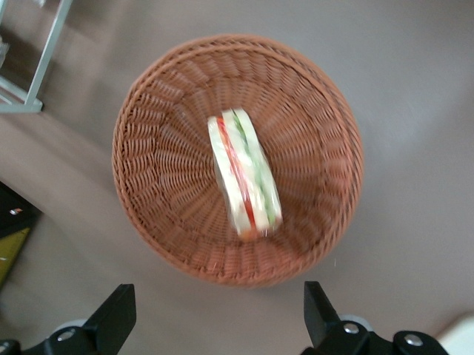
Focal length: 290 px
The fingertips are 23 cm off the table.
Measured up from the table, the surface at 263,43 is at 5 cm.
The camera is 38 cm above the table.
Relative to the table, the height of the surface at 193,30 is 0 cm.
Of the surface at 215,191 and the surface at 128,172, the surface at 215,191 is lower.
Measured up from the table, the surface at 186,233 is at 2 cm.
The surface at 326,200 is 3 cm above the table.
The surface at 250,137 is 6 cm above the table.
